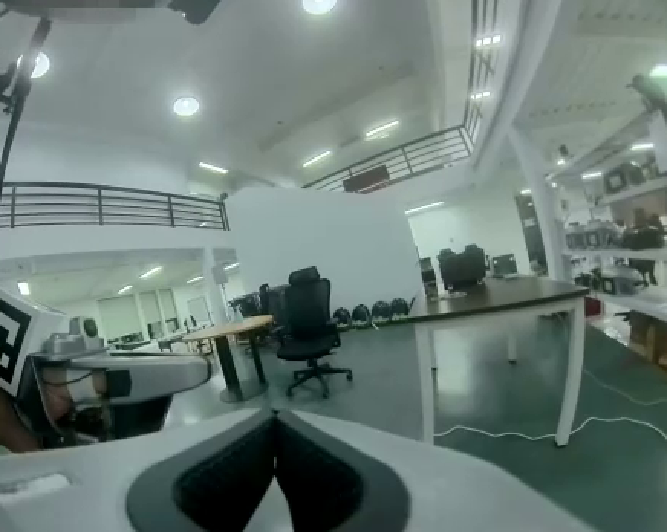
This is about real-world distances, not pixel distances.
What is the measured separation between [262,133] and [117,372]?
6538mm

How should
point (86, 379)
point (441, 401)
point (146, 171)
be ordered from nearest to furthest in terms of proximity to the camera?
point (86, 379)
point (441, 401)
point (146, 171)

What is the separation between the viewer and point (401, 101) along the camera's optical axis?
17.567ft

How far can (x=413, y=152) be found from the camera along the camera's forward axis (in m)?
5.505

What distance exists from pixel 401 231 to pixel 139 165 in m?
5.420

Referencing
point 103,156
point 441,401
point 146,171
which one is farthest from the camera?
point 146,171

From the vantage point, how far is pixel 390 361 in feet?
8.113

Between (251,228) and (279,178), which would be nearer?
(251,228)

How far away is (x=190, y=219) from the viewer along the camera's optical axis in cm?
448.3

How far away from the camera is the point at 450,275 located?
5.272ft

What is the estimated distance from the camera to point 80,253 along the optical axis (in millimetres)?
2252

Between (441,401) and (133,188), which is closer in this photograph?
(441,401)

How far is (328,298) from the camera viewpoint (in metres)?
2.327

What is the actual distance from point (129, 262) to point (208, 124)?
350.5cm

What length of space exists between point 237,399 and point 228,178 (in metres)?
5.611

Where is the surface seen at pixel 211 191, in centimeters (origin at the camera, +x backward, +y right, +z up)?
(-532.3, -306.9, 202.2)

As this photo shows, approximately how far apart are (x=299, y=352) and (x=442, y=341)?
70.82 inches

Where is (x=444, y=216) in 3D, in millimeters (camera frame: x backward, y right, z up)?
(-5789, 2812, 1262)

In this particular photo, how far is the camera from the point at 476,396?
145.2 cm

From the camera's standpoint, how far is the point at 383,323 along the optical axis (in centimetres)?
408.7

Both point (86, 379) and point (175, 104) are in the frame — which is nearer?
point (86, 379)

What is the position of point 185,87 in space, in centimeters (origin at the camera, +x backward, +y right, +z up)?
(-317.8, -250.4, 346.1)

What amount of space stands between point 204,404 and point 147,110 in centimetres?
524.2
